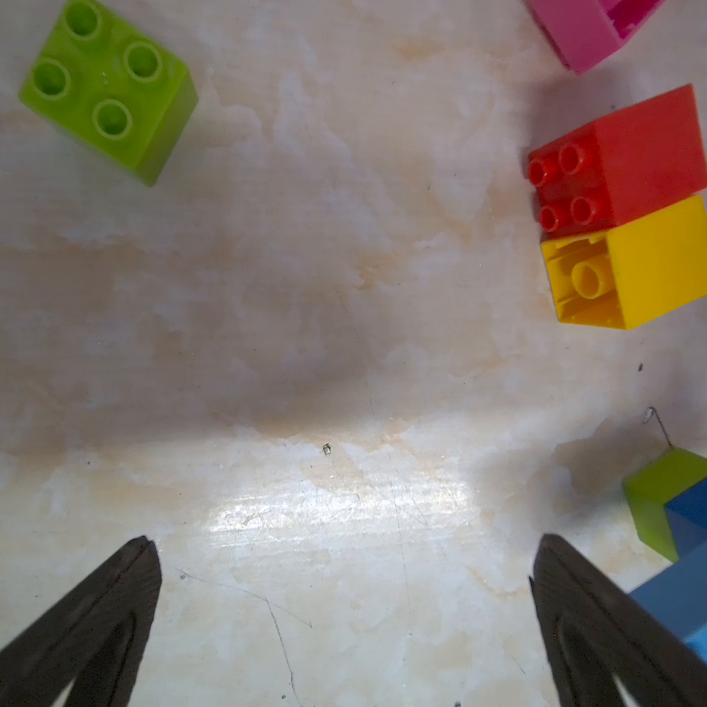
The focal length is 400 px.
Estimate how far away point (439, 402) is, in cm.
15.4
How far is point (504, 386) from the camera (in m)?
0.16
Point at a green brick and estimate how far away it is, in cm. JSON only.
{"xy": [109, 86], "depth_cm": 10.3}
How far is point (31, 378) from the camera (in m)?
0.12
